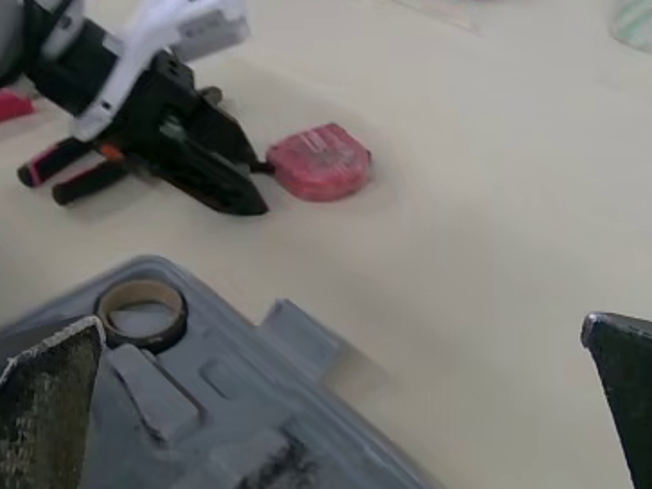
The camera depth at the surface at column 149, row 29 is 35.6 cm.
In the depth comparison of the surface at column 106, row 114 and the surface at column 148, row 430, the closer one is the surface at column 148, row 430.
From the look of it, the pink-handled pliers seen at column 70, row 177 are 41.9 cm from the camera.
The photo places the surface at column 128, row 331 at a depth of 32.3 cm.
Seen from the camera, the surface at column 372, row 295 lies at a depth of 37.0 cm.
